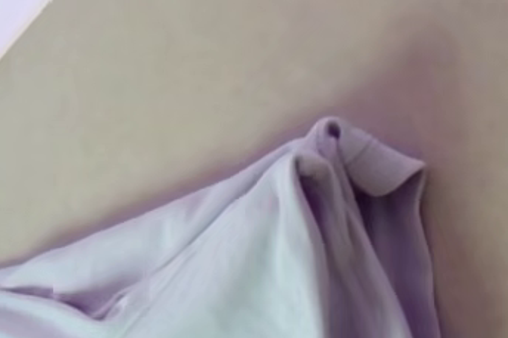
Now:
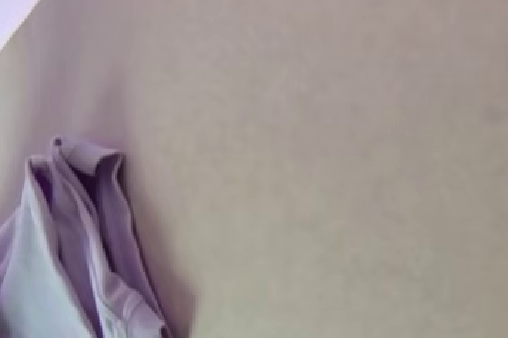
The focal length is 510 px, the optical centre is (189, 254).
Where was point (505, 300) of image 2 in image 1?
out of view
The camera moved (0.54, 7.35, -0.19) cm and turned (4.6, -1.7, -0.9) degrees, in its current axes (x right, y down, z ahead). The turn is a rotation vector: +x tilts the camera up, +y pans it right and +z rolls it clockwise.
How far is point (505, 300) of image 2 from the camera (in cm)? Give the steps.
Match in image 1: out of view, so can't triangulate
Estimated depth ~ 16.7 cm
